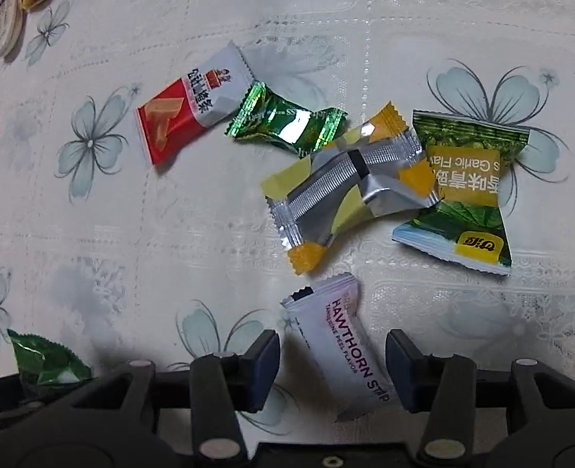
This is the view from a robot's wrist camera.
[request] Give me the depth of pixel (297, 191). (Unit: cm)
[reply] 17.4
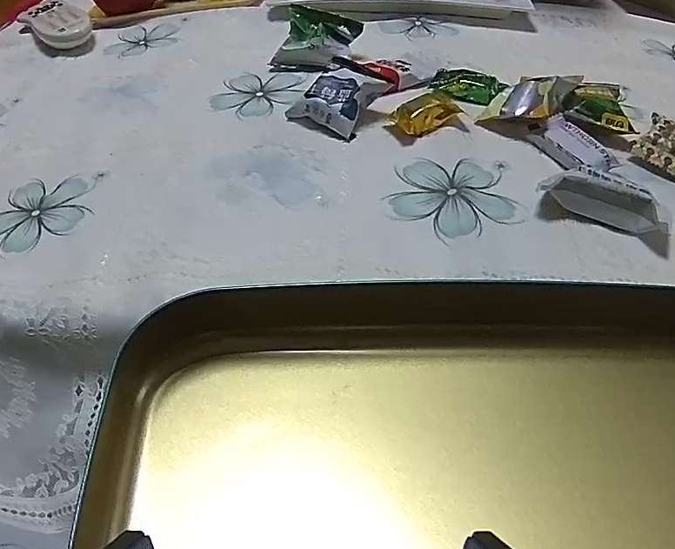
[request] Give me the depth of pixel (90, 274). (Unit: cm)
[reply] 32.8
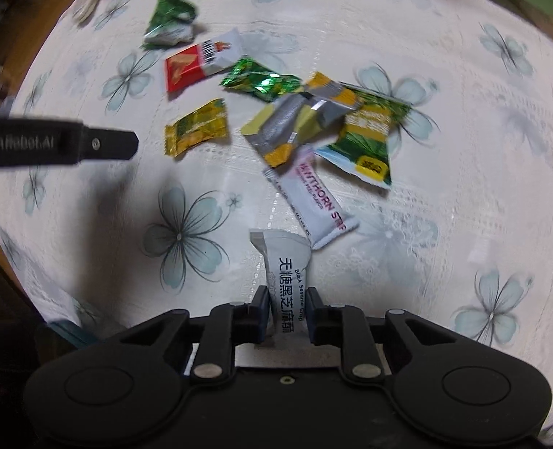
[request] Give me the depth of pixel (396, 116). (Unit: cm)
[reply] 16.6
